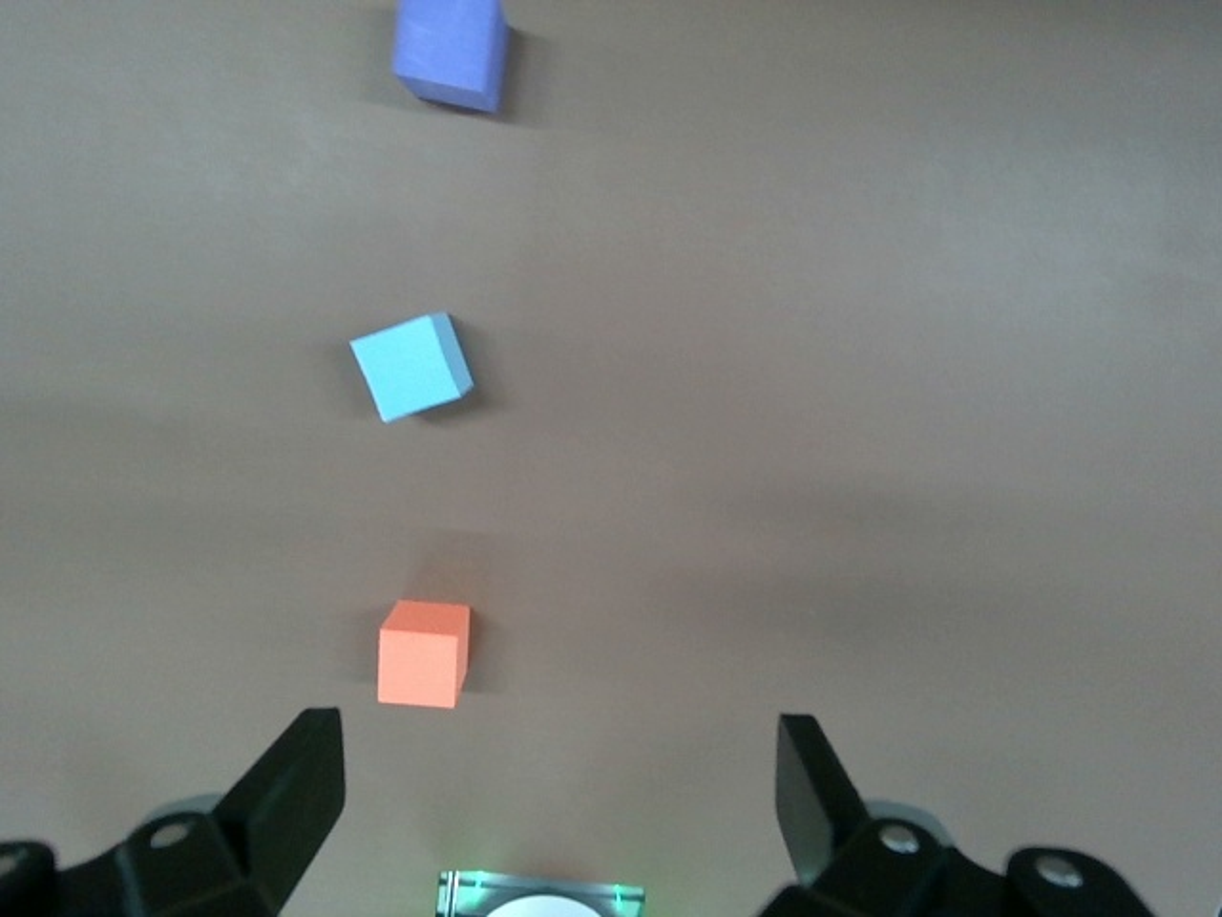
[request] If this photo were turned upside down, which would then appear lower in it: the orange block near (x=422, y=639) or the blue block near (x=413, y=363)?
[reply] the blue block
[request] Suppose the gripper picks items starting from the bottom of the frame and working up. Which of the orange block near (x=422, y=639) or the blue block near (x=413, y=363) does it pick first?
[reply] the orange block
